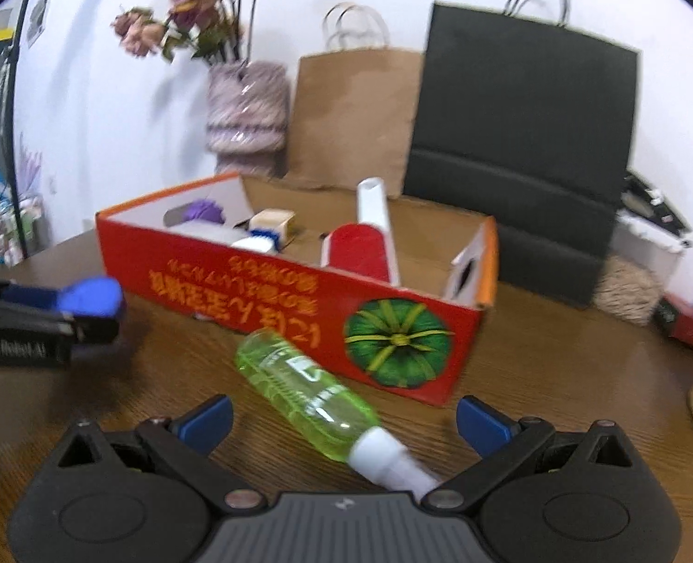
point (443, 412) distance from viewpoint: 190 mm.
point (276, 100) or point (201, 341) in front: Point (201, 341).
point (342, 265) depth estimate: 254 mm.
